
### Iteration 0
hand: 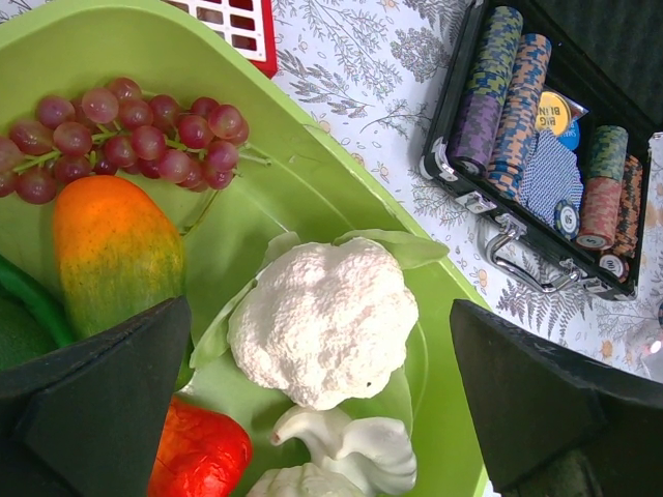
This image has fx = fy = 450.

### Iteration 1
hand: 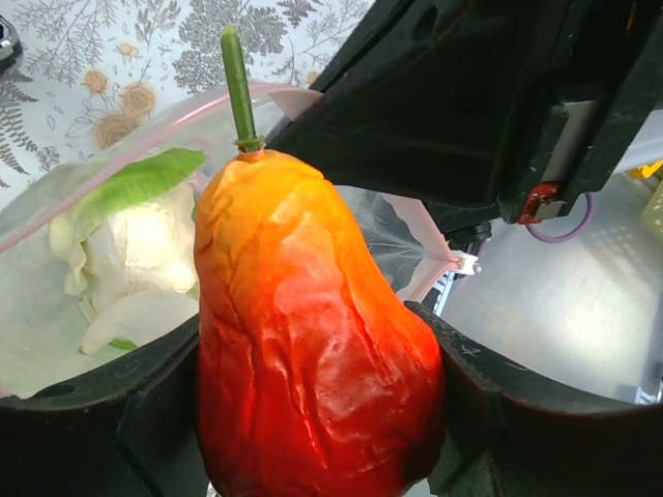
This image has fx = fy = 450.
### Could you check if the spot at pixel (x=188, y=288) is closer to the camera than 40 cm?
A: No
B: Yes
B

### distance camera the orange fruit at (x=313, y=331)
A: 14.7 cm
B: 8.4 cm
B

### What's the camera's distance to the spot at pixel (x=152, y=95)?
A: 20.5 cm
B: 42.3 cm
B

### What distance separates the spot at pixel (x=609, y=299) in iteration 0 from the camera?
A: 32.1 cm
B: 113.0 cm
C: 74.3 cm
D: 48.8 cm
D

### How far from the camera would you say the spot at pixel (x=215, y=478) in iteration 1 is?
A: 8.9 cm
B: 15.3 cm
A

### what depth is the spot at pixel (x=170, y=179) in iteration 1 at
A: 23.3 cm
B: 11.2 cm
A

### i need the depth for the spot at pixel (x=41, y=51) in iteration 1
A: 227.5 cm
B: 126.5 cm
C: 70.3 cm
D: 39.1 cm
D

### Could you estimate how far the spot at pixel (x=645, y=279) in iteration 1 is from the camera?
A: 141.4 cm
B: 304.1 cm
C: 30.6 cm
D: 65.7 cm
D

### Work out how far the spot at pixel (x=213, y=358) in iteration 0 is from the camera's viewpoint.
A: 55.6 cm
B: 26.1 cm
B

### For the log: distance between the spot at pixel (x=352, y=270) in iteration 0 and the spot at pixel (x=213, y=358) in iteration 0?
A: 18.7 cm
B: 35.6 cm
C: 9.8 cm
C

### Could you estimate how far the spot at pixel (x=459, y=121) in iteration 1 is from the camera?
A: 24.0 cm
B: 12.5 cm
B

